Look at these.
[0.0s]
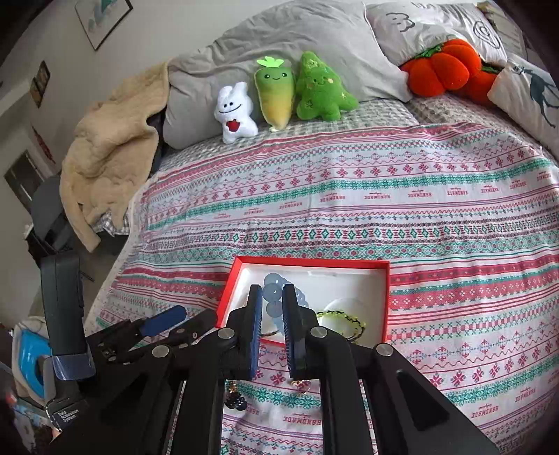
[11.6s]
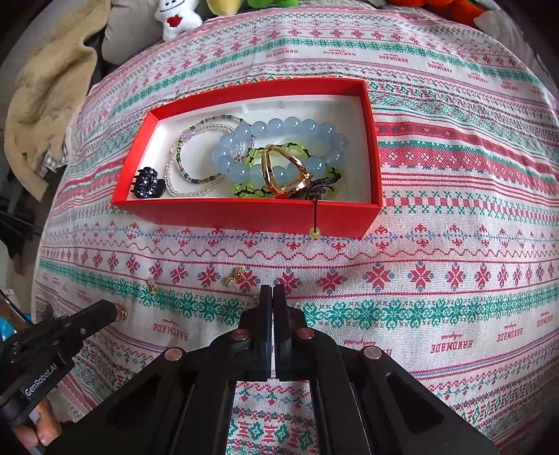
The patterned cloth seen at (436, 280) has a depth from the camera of 10.3 cm.
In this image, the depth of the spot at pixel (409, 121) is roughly 13.8 cm.
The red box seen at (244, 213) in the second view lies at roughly 11.5 cm from the camera.
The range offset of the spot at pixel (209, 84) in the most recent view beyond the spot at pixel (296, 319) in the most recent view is 11.0 cm.
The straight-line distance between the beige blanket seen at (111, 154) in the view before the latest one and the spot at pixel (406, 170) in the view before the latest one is 110.6 cm.
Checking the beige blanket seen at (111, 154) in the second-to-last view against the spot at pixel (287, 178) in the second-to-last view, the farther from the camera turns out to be the beige blanket seen at (111, 154) in the second-to-last view.
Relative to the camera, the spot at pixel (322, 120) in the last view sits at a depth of 11.9 cm.
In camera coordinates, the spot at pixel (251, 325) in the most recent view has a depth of 8.8 cm.
